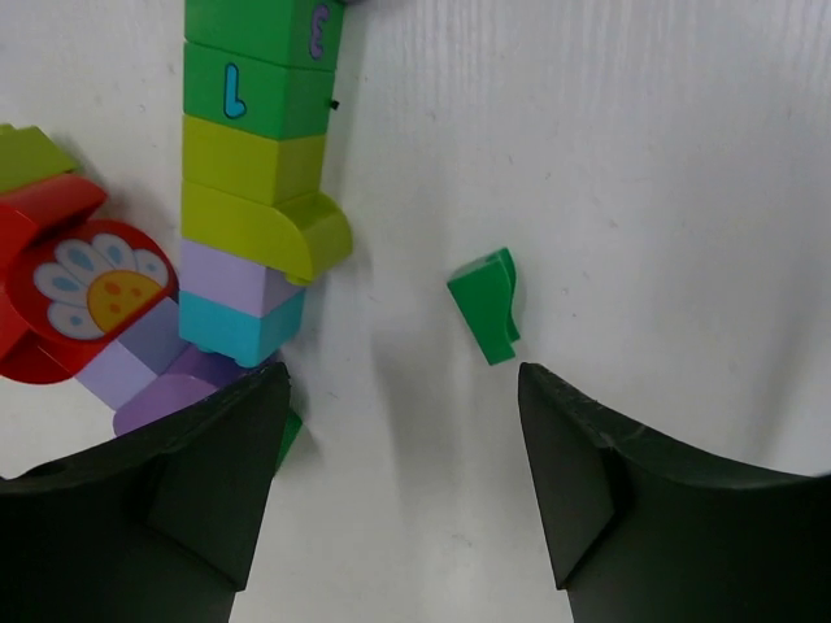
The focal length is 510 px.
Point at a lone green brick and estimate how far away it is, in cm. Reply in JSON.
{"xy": [487, 305], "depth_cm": 16.0}
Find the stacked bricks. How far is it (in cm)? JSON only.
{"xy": [247, 169], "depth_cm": 14.6}
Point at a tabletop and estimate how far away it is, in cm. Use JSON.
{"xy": [649, 156], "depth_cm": 14.3}
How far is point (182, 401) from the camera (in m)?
0.178
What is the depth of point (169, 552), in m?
0.081
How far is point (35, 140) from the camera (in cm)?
18.4
